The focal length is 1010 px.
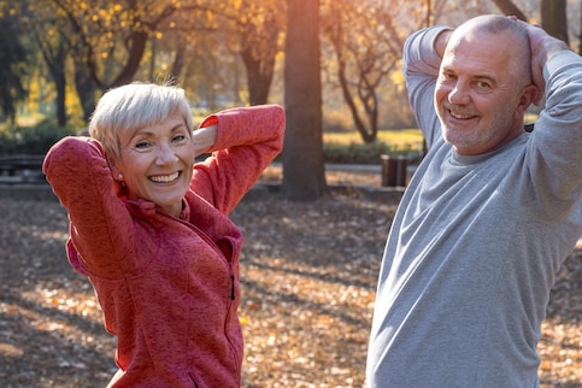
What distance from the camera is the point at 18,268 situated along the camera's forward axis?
35.4 feet

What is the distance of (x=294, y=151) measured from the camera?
609 inches

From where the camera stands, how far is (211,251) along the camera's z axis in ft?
9.63

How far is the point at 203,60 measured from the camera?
3920 centimetres

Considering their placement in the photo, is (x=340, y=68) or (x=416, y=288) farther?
(x=340, y=68)

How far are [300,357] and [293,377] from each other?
543mm

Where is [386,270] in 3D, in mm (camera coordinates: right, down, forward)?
(282, 227, 2985)

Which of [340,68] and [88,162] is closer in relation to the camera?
[88,162]

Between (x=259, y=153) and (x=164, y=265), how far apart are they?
84 cm

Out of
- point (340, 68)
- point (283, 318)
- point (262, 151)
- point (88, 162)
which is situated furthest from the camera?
point (340, 68)

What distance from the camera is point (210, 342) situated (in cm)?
289

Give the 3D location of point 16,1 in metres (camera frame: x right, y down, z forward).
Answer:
(-7.09, -4.96, 26.13)

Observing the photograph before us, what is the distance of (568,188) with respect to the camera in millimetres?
2478

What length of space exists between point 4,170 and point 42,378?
454 inches

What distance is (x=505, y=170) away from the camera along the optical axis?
2.65m

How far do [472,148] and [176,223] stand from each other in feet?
2.84

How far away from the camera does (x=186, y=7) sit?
2287 centimetres

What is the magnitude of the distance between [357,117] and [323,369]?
2455 cm

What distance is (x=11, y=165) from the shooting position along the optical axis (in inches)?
691

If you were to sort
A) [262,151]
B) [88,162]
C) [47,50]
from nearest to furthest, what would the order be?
1. [88,162]
2. [262,151]
3. [47,50]

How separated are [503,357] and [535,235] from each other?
326 mm

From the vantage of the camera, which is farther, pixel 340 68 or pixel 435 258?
pixel 340 68

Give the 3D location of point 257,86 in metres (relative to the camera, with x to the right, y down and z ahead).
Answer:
(-0.94, -3.01, 28.13)
